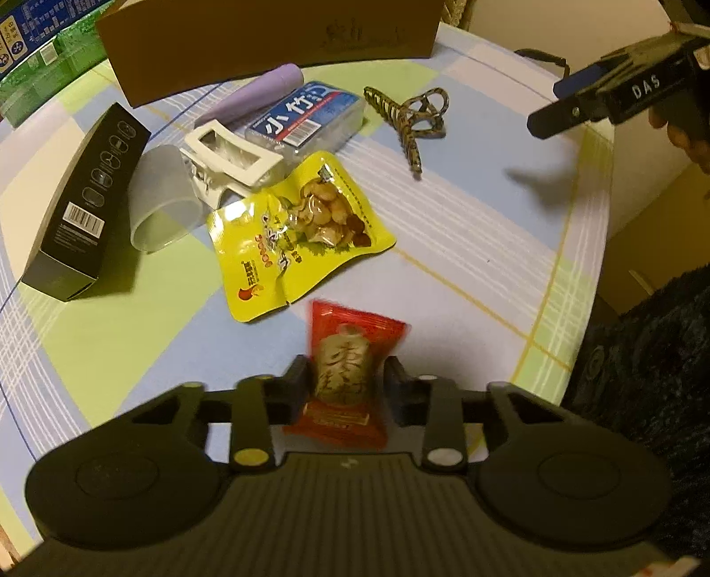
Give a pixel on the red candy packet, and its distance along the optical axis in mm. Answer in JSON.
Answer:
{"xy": [351, 355], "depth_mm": 131}

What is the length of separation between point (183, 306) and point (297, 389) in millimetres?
115

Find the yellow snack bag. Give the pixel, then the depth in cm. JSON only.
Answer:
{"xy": [297, 231], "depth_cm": 18.2}

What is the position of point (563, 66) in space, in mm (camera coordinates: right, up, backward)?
(404, 417, -433)

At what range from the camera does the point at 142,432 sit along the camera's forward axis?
61mm

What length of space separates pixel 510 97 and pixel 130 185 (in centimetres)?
35.8

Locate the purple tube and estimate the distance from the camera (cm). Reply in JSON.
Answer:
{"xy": [255, 96], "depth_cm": 23.4}

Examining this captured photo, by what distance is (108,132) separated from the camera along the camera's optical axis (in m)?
0.162

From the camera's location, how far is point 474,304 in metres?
0.190

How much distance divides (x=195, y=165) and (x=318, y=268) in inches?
4.34

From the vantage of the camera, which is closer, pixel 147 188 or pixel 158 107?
pixel 147 188

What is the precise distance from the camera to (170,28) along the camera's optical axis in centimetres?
18.8

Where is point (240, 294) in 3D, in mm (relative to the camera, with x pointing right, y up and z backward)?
(-62, -5, -179)

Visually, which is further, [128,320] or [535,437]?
[128,320]

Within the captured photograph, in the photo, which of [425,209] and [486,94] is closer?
[425,209]

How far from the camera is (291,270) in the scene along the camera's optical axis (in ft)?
0.605

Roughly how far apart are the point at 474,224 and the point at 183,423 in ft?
0.666

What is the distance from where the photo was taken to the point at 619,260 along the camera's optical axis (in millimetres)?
929

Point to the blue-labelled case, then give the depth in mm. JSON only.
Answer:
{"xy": [306, 120], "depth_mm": 207}

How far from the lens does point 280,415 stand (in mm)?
96

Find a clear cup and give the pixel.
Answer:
(162, 200)

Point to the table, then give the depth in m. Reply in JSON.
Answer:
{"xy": [488, 231], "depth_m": 0.211}

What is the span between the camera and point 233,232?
192mm
